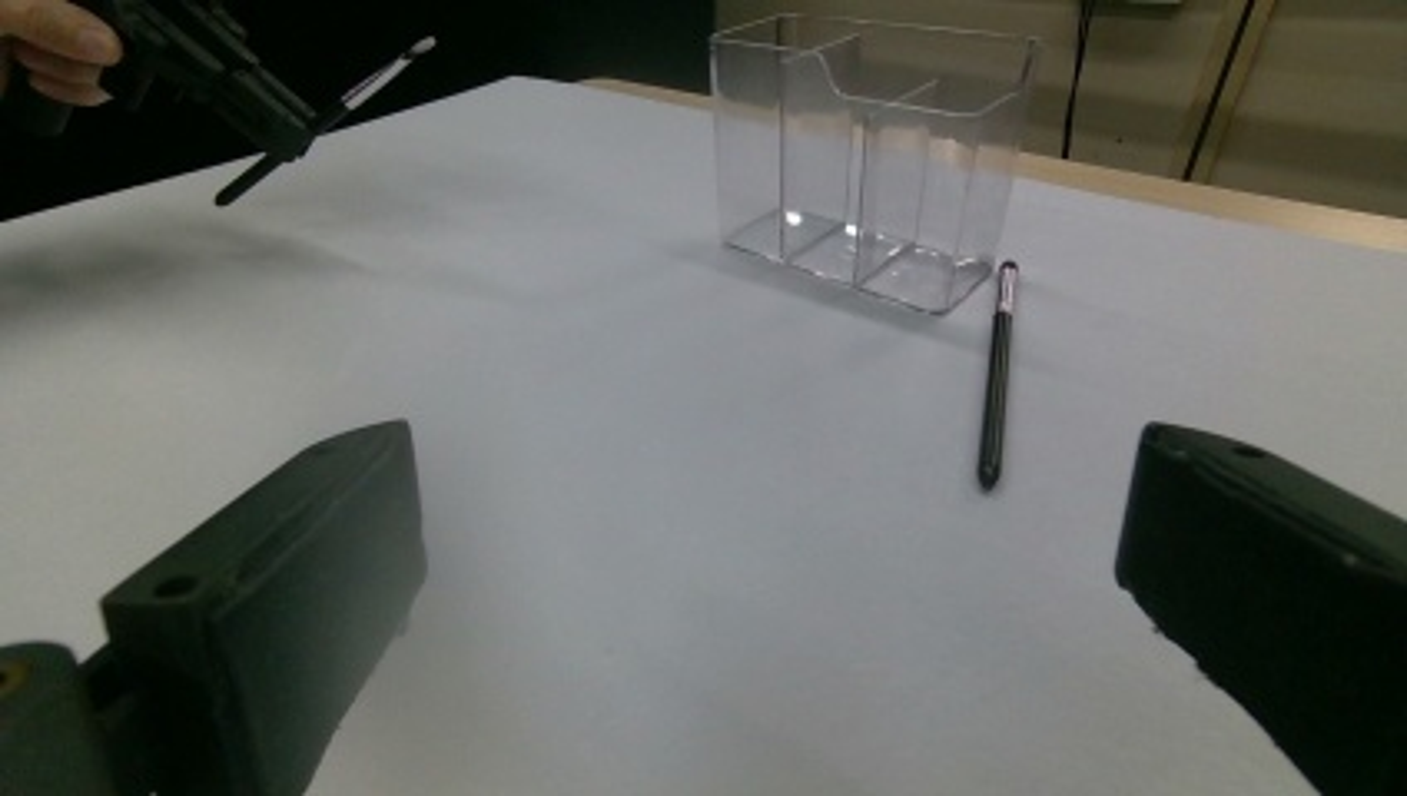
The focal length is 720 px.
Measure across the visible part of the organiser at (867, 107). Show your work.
True size ≈ 12.9 cm
Edge pixels: (718, 150), (1009, 177)
Apparent size = √((1009 - 718)² + (177 - 150)²) = 292 px
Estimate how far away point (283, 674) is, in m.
0.061
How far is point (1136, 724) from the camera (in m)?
0.168
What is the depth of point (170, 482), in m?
0.256
